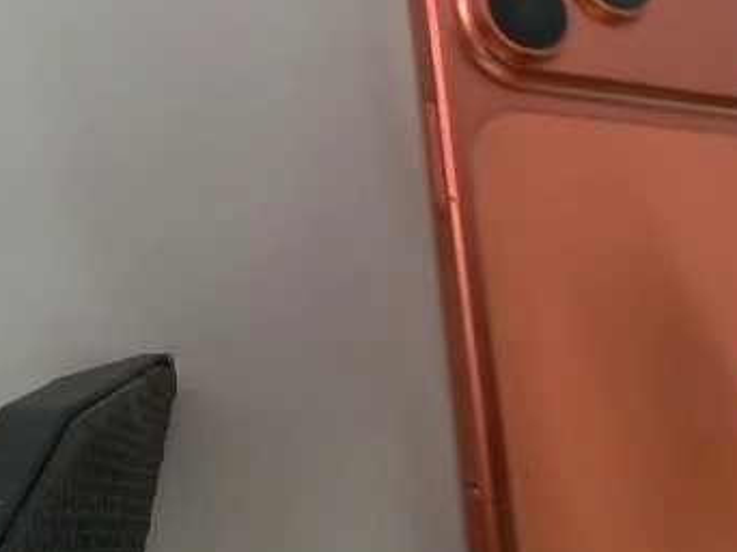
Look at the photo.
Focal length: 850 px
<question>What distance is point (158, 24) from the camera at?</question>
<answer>11.1 cm</answer>
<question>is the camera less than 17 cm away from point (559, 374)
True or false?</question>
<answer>True</answer>
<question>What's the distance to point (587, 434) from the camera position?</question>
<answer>10.7 cm</answer>
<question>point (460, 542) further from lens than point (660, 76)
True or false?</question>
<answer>False</answer>
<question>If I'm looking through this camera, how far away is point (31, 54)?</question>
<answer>10.5 cm</answer>
